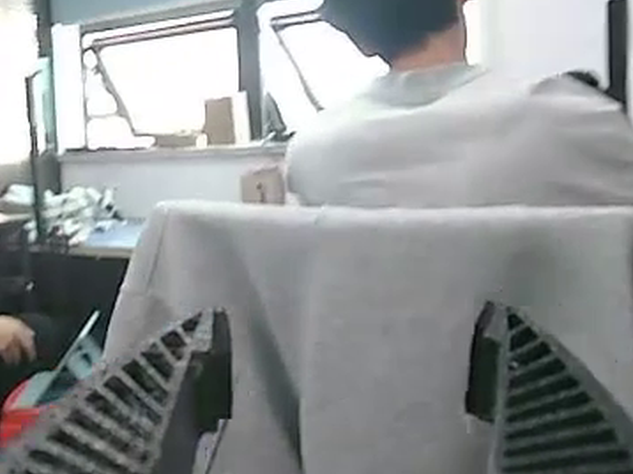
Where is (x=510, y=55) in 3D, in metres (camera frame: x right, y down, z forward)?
(0.507, -0.475, 2.090)

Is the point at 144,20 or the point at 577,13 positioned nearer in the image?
the point at 577,13

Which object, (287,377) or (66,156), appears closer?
(287,377)

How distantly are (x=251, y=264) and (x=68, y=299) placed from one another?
1.645 meters

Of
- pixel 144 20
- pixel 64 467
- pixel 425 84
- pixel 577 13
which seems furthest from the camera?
pixel 144 20

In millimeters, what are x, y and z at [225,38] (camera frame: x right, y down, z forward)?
(-309, -676, 2680)

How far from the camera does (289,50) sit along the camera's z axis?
2.540 m

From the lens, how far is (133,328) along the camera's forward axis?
2.277ft

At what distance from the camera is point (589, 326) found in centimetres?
53.7

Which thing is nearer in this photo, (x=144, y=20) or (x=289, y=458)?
(x=289, y=458)

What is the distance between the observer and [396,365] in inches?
22.63

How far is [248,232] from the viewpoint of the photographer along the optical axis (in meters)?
0.654

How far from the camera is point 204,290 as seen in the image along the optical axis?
0.670 metres

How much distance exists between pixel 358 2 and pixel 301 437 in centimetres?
46.9

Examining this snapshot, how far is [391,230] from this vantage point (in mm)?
586

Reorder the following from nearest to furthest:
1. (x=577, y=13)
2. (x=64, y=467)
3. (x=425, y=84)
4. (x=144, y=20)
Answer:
(x=64, y=467) < (x=425, y=84) < (x=577, y=13) < (x=144, y=20)

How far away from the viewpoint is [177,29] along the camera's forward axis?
280.0 centimetres

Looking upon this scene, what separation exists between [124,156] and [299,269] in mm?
2418

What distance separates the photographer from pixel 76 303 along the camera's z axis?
7.080ft

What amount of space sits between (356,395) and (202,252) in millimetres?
181

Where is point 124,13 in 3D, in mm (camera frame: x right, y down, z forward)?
(-721, -840, 2951)

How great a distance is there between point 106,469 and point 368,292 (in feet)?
1.629
